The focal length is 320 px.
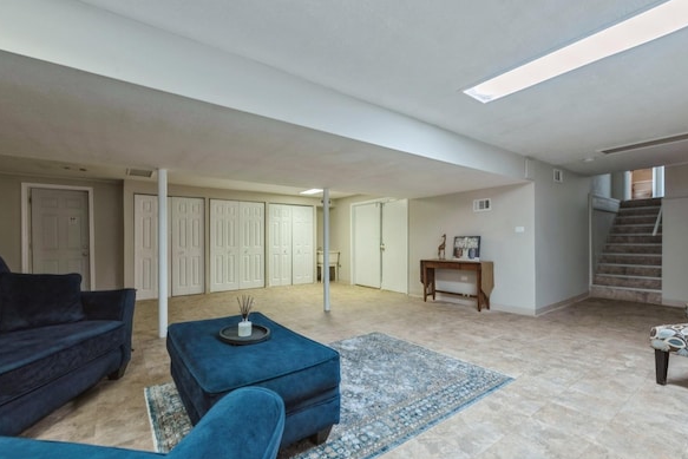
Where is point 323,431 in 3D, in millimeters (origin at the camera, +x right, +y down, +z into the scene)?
(-109, 1130, 1791)

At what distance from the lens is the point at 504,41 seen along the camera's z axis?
6.28 feet

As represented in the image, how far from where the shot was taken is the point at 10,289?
8.07ft

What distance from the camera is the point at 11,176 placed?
534cm

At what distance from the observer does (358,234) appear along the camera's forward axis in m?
8.00

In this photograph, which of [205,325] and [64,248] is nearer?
[205,325]

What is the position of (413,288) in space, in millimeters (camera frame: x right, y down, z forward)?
(1433, 1205, 6510)

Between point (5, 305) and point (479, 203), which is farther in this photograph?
point (479, 203)

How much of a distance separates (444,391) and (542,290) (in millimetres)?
3393

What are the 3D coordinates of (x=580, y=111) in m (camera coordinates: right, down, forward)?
(2.15, -1.07, 2.88)

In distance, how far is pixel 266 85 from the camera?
2.22m

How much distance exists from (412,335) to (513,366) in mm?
1191

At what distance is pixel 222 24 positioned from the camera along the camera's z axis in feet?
5.87

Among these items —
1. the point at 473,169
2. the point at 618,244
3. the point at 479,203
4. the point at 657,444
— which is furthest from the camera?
the point at 618,244

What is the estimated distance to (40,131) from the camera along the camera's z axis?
2631mm

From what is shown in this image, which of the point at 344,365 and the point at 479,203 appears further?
the point at 479,203

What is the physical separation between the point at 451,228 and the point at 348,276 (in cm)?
320

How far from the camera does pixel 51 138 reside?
2804mm

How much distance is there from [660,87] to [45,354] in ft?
15.2

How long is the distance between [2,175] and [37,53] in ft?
17.8

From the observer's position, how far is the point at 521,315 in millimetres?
4762

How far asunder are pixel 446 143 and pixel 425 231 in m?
3.13

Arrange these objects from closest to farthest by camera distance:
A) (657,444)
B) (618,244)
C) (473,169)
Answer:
(657,444) < (473,169) < (618,244)
